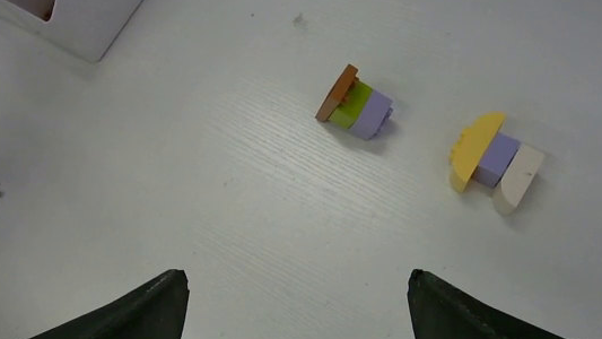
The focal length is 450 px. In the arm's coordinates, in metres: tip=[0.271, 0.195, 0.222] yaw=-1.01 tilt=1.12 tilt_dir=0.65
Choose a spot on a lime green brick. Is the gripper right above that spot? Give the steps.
Lime green brick: at (346, 114)
Going straight down, the gripper lands at: (353, 311)
Gap right in the image ≈ 0.003 m
Gap up in the image ≈ 0.154 m
Image right, in the arm's axes = (cos(yaw), sin(yaw)) = (cos(-1.01), sin(-1.01)) = (0.532, -0.847)
Image up, in the arm's axes = (-sin(yaw), cos(yaw)) = (0.847, 0.532)
Move = gap right · image right + gap up · image up = 0.003 · (0.532, -0.847) + 0.154 · (0.847, 0.532) = (0.132, 0.079) m
Goal = tip + move = (0.271, 0.195) + (0.132, 0.079) = (0.403, 0.274) m
Distance to move = √(0.132² + 0.079²) = 0.154 m
Lined up (within 0.02 m)? 0.154 ≥ 0.02, so no
